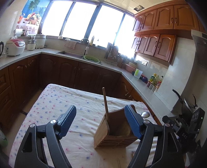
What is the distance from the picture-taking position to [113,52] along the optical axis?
1.47 m

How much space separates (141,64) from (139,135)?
1.90 meters

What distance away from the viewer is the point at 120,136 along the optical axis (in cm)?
18.5

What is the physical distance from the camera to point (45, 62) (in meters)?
1.08

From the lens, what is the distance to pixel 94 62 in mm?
1229

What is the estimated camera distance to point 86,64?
3.924 ft

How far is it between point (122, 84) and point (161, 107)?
68.5 cm

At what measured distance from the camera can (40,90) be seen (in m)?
1.24

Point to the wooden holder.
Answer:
(114, 134)

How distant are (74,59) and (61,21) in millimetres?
1299

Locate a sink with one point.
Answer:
(70, 54)

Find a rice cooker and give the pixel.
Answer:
(14, 47)

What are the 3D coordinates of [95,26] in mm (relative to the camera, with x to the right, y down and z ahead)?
(-90, -1367, 1521)

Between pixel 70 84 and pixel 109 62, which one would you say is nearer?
pixel 70 84

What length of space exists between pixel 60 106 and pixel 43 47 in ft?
5.56

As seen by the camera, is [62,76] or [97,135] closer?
[97,135]

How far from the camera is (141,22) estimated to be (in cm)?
109.0

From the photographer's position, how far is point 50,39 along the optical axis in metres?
1.37

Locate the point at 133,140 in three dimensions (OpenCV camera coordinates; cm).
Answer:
(12.1, 19.6, 21.5)

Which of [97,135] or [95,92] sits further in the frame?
[95,92]
